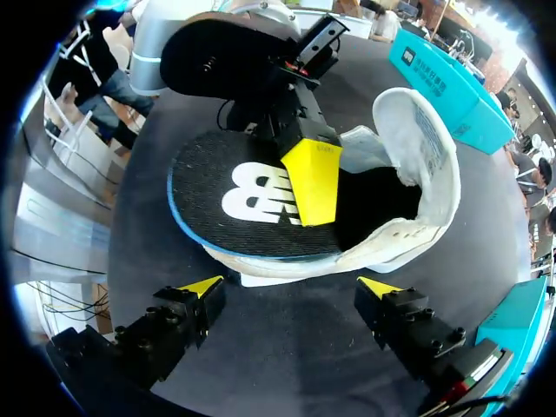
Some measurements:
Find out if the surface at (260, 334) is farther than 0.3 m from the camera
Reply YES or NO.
NO
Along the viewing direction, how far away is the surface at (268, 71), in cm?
8.5 cm
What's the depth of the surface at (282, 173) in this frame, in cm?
9.0 cm
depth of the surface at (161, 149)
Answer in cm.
23.2 cm
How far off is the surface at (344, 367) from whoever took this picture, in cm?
15.2 cm
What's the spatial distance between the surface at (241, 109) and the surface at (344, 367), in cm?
28.6 cm
